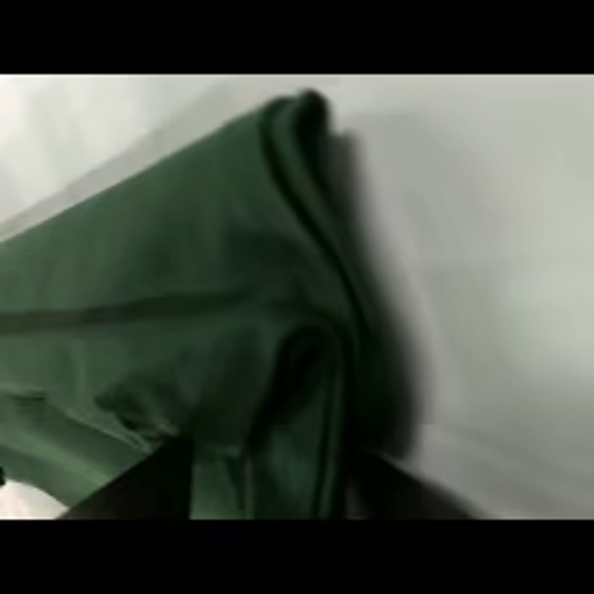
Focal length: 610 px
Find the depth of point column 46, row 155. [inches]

Point column 46, row 155 sits 9 inches from the camera.

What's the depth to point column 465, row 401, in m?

Point column 465, row 401 is at a depth of 0.14 metres.

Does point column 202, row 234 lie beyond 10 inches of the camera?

No

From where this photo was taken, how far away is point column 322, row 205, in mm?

From where the picture was taken, point column 322, row 205 is about 141 millimetres away.

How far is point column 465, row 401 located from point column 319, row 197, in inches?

Point column 465, row 401 and point column 319, row 197 are 2 inches apart.

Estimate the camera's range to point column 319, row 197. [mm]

In this image, the depth of point column 319, row 197 is roughly 142 millimetres.

